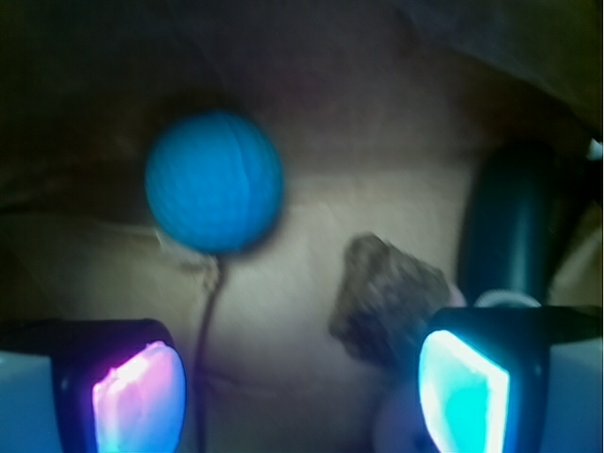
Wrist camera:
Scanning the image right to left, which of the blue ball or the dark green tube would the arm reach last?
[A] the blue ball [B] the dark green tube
A
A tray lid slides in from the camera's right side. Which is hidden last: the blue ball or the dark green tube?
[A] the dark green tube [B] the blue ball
B
